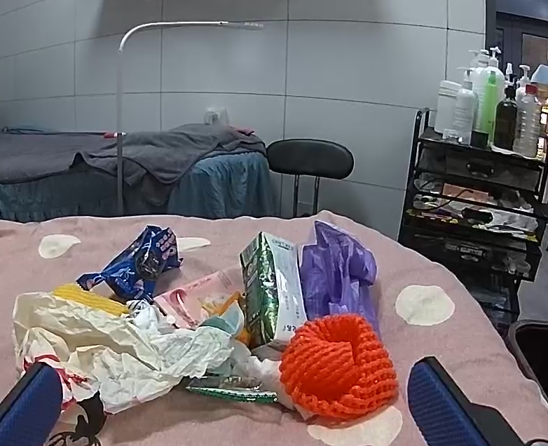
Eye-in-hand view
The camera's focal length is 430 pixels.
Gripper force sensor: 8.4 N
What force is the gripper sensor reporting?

The gripper force sensor is reporting 8.4 N.

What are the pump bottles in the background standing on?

The pump bottles are standing on top of a black shelf unit.

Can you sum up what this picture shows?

The picture shows a heap of assorted wrappers, bags and packaging on a spotted cloth in a tiled room, seen from a gripper's camera.

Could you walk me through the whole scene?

A pile of mixed packaging and wrappers lies on a pink spotted cloth in the foreground, with a pair of dark blue gripper fingertips at the lower edges. Behind it are a bed-like surface with dark covers, a black padded seat and a tall white pole against a grey tiled wall. On the right stands a black shelf unit crowded with bottles and small items.

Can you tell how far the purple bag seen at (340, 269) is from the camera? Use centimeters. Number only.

40.3

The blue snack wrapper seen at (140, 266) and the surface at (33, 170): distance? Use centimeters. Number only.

106.9

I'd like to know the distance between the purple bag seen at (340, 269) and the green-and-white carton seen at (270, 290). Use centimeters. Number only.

7.1

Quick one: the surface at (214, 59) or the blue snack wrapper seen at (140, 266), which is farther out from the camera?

surface at (214, 59)

